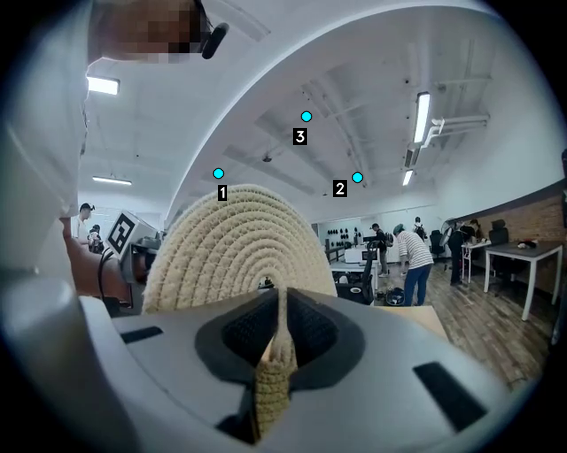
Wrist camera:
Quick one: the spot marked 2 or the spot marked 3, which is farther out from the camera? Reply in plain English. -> I think the spot marked 2.
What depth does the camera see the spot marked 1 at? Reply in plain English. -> 4.12 metres or so.
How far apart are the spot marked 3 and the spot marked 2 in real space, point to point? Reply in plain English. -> Best guess: 3.46 metres.
